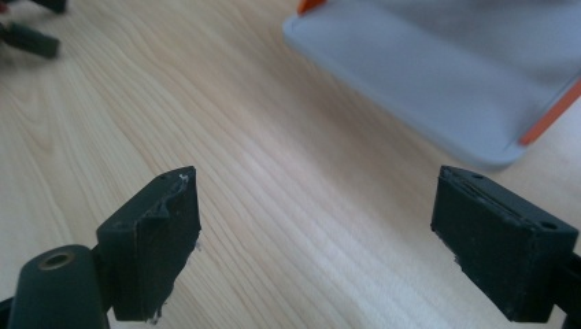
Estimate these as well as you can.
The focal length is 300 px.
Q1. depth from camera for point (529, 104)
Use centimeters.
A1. 23.0 cm

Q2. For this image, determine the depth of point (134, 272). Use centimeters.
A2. 6.3 cm

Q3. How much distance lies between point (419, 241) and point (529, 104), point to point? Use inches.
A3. 5.9 in

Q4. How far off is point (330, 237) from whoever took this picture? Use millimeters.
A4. 191 mm

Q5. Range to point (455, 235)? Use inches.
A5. 3.3 in

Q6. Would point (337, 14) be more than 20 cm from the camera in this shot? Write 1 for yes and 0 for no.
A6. 1

